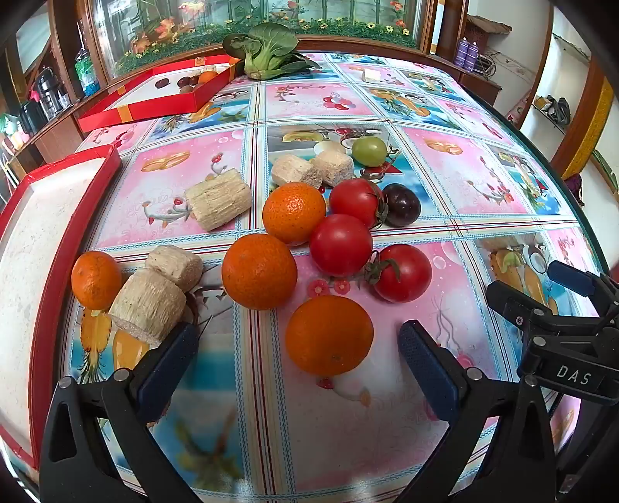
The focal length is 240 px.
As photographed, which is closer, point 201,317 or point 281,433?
point 281,433

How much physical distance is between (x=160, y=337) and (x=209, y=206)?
2.98 inches

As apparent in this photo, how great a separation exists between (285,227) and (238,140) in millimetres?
134

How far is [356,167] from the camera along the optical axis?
7.00 inches

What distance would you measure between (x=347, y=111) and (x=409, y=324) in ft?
0.78

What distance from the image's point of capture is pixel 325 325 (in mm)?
84

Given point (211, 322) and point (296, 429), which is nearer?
point (296, 429)

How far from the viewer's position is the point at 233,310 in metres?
0.12

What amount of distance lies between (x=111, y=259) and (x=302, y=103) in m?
0.26

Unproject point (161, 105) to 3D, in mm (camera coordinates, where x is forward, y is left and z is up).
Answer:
(233, 181, 198)

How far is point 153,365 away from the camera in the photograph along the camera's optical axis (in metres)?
0.07

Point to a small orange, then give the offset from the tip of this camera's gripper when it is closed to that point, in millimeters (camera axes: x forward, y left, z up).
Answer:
[95, 279], offset (-30, 116, 20)

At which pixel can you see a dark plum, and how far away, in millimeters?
(402, 204), 129 millimeters

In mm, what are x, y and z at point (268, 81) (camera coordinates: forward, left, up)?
(301, 46, 270)

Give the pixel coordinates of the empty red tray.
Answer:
(35,240)

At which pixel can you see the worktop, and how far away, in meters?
[387, 444], 0.078 meters

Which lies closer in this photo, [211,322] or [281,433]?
[281,433]

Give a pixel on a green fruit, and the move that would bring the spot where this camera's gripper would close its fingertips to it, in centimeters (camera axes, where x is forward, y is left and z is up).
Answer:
(369, 151), offset (3.3, -5.5, 11.2)

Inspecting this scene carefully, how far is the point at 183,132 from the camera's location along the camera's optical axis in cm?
21.7

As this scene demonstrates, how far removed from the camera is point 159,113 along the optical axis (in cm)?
24.4

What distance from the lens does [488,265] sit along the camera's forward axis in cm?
13.0

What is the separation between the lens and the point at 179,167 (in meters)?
0.18
